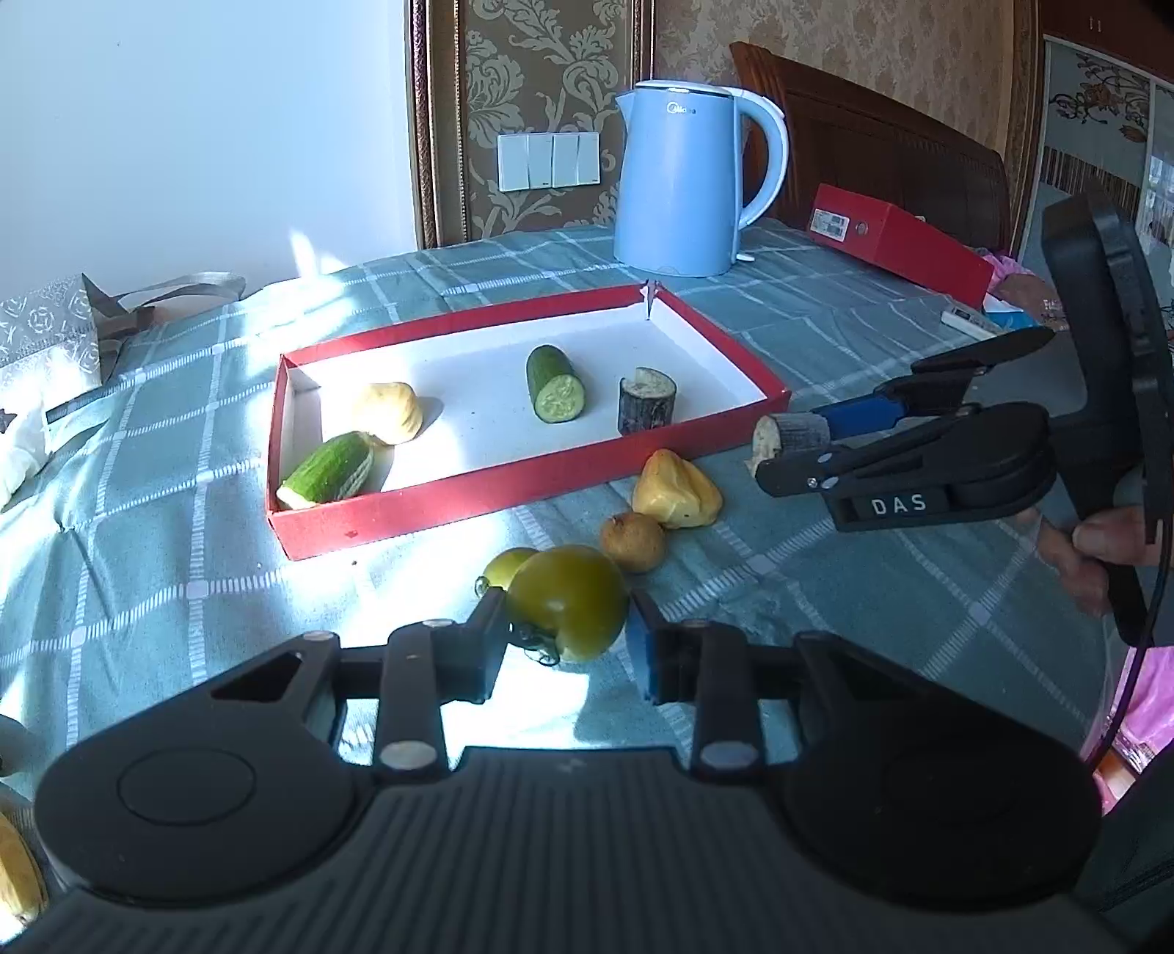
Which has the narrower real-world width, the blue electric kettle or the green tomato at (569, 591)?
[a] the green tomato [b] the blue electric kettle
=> a
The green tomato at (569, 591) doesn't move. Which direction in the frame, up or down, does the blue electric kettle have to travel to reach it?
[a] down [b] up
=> a
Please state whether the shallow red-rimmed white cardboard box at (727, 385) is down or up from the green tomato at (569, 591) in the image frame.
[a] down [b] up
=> b
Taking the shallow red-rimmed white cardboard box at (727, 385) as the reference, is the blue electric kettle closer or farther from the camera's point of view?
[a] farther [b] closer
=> a
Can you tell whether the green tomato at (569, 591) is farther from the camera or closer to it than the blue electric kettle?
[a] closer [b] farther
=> a
